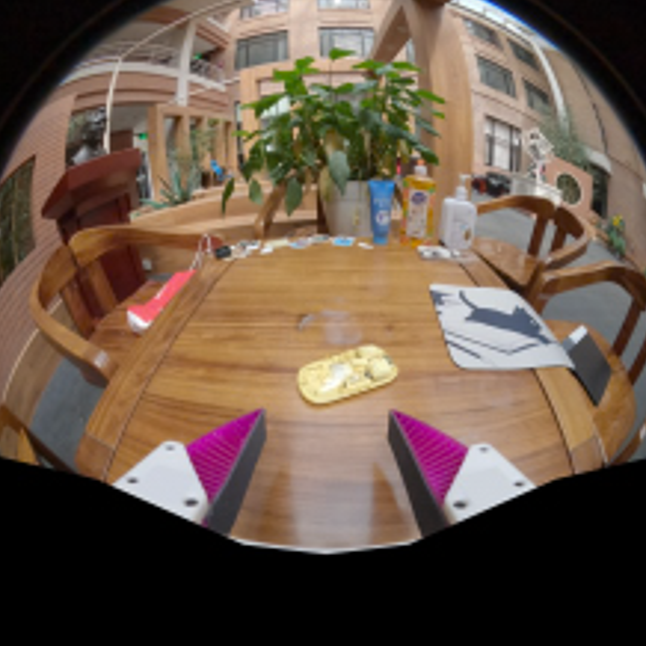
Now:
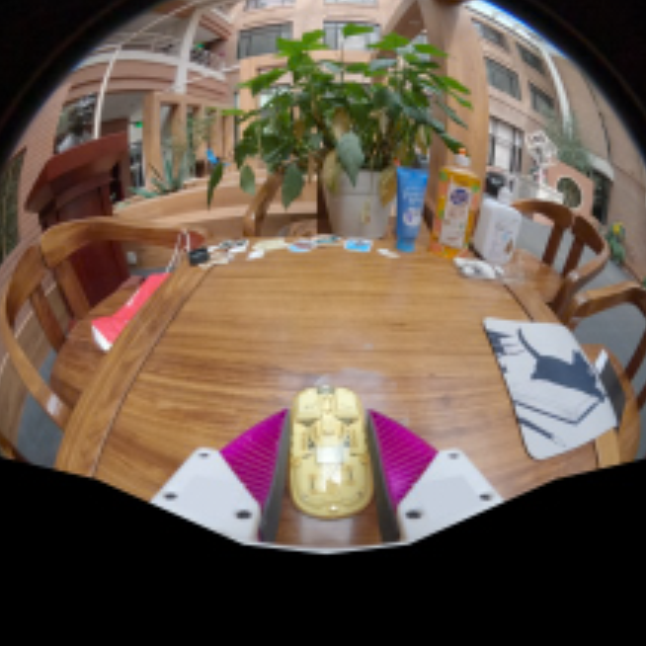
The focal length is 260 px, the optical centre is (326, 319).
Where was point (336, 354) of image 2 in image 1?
[319, 304]
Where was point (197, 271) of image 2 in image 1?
[222, 263]
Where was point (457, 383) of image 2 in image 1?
[400, 319]
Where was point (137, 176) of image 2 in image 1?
[143, 187]
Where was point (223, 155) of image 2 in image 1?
[227, 165]
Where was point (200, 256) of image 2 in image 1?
[223, 252]
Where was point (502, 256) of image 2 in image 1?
[461, 242]
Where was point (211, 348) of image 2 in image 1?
[239, 305]
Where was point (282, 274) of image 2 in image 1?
[286, 262]
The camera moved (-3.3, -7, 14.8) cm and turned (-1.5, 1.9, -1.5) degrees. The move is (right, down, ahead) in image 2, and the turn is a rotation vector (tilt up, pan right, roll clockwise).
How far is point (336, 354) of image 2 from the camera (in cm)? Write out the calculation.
Match in image 1: (319, 304)
Lens distortion: small
Without the rotation = (319, 304) rotated by (1.5, -1.9, 1.5) degrees = (311, 297)
Shift in y = 297 - 354 = -57 px
Pixels from centre = 297 - 319 = -22 px
Depth = (focal length * move down - pixels from centre * move ahead) / shift = (260 * (-7) - (-22) * 14.8) / (-57) = (-1820 - (-325.6)) / (-57) = -1494.4 / (-57) = 26.2 cm
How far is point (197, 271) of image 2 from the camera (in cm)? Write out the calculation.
Match in image 1: (222, 263)
Lens distortion: too large to triangulate
Depth by eye ≈ 40.4 cm
